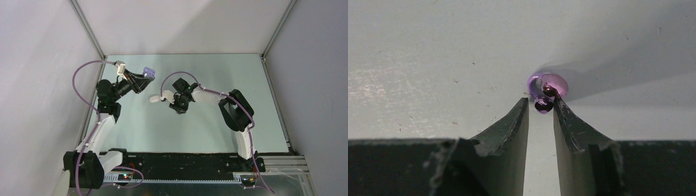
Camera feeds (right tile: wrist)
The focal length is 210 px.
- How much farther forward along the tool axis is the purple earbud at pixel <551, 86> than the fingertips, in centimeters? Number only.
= 0.5
